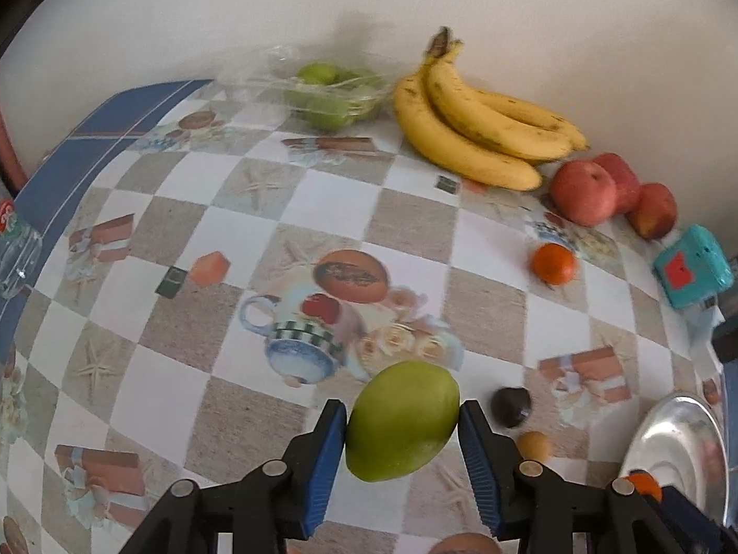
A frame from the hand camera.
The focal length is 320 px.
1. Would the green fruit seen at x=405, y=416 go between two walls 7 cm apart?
Yes
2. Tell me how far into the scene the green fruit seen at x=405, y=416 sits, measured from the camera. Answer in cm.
I'd estimate 10.9 cm.
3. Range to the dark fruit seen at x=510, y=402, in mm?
Roughly 184 mm from the viewpoint.
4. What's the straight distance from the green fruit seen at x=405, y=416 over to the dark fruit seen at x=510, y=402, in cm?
Around 10.1 cm, point to point.
